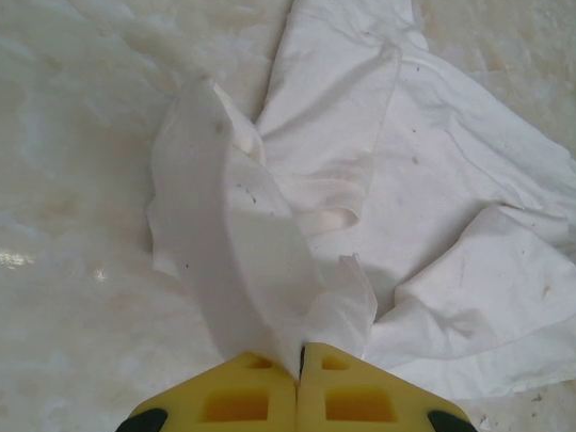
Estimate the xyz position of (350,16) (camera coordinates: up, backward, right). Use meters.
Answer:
(0.164, -0.340, 0.051)

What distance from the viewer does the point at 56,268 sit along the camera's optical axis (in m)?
0.229

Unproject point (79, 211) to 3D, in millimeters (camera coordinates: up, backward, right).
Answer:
(2, -237, -118)

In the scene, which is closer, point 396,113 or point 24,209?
point 24,209

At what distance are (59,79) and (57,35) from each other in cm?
2.6

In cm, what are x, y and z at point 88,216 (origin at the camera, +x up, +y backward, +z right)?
(0.0, -23.9, -11.4)

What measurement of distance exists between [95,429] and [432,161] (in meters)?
0.315

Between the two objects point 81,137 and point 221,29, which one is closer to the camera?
point 81,137

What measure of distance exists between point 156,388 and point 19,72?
0.638ft

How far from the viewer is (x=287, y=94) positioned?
300 mm

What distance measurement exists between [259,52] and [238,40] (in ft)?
0.057

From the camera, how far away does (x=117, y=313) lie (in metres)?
0.240

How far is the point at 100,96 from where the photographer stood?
249mm

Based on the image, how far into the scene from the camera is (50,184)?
232mm

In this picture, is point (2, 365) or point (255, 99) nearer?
point (2, 365)

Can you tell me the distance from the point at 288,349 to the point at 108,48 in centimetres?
24.1

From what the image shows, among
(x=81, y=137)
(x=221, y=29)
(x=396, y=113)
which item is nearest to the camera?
(x=81, y=137)

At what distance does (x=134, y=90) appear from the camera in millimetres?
259

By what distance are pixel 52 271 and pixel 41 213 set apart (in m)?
0.032

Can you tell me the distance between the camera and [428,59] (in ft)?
1.233

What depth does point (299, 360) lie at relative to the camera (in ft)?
0.268

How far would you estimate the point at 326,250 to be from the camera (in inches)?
12.06

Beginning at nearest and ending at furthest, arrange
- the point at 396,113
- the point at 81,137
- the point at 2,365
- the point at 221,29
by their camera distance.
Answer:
the point at 2,365
the point at 81,137
the point at 221,29
the point at 396,113
